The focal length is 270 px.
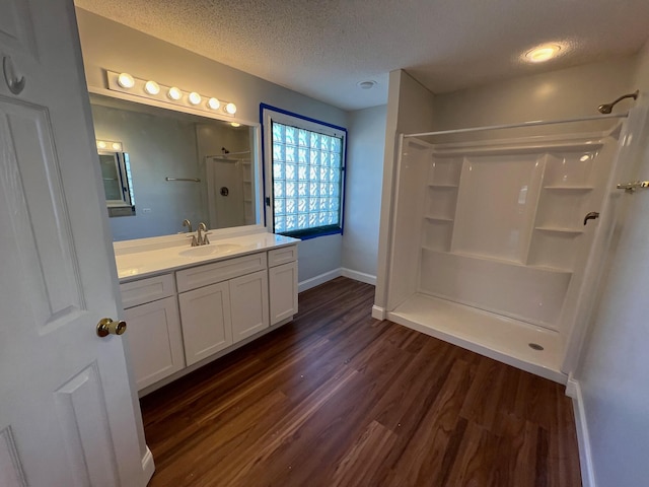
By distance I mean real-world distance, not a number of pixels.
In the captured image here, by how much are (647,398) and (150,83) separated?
293 centimetres

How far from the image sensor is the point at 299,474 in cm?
129

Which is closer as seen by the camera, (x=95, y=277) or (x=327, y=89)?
(x=95, y=277)

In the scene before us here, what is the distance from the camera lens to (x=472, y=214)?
9.07 feet

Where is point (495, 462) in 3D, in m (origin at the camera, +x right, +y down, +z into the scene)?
(0.87, 1.11, 1.36)

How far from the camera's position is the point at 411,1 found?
4.62 feet

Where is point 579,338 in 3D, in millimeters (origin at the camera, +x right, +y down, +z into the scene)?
(1681, 625, 1763)

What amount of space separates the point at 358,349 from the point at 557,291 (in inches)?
73.6

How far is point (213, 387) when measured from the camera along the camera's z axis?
1.81 meters

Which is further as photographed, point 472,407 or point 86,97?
point 472,407

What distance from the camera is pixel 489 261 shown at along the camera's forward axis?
2729 millimetres

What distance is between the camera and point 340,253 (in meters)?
3.88

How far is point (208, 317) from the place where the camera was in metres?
1.86

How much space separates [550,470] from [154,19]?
3.29 meters

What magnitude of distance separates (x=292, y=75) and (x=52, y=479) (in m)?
2.75

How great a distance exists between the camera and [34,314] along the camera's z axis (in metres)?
0.66

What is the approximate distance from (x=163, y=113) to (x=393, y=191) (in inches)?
76.5

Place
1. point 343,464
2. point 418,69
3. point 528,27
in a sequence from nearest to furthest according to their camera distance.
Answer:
1. point 343,464
2. point 528,27
3. point 418,69

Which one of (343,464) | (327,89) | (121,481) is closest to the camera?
(121,481)

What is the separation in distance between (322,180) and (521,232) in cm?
222

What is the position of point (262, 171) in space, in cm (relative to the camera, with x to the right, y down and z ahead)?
(-62, -71, 266)

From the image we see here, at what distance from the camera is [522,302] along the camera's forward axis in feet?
8.48

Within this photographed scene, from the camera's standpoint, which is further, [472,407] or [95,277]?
[472,407]
